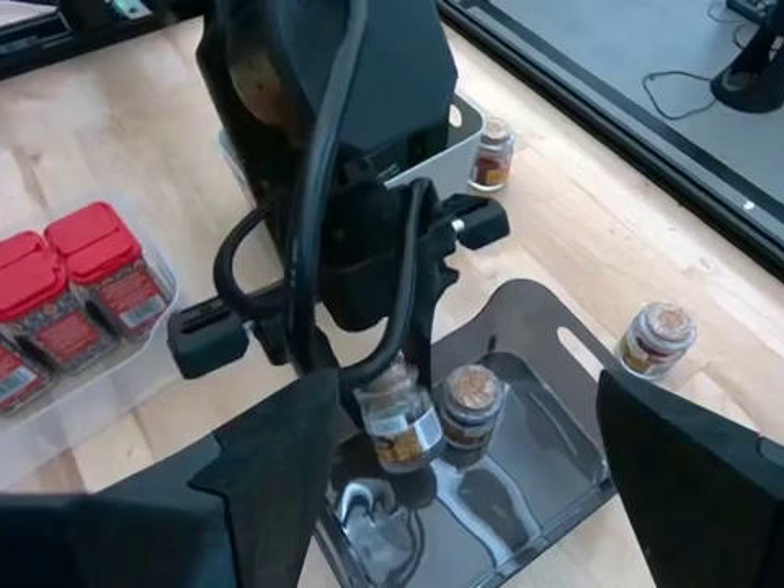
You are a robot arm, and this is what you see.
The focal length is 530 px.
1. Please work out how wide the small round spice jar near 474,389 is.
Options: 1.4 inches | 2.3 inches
1.4 inches
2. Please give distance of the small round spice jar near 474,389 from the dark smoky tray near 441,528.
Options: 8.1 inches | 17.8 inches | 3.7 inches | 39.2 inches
3.7 inches
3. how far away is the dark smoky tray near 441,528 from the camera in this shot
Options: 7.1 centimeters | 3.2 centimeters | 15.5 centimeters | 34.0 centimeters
34.0 centimeters
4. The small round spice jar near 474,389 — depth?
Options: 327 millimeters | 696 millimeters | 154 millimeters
327 millimeters
